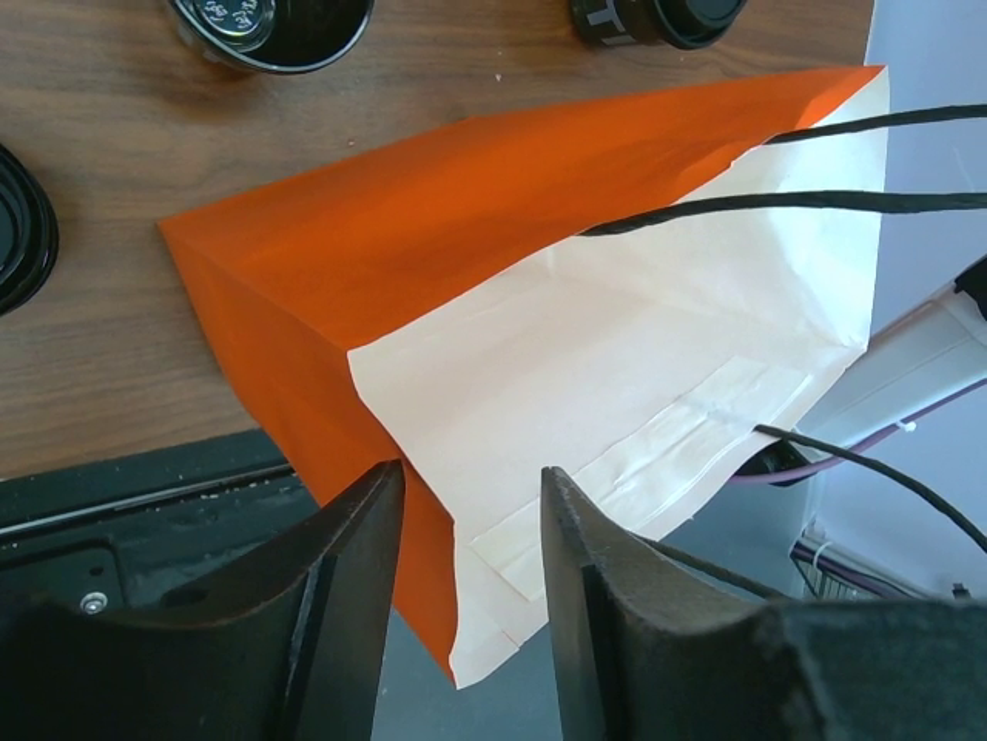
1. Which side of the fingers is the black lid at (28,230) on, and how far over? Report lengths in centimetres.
Left by 20.1 centimetres
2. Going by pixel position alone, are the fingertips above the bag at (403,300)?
No
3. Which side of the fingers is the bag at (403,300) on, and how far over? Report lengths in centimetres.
Left by 1.5 centimetres
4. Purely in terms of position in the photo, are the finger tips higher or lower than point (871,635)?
Higher
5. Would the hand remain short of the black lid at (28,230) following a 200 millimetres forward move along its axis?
No
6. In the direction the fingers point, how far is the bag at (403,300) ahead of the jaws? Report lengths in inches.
About 1.0 inches
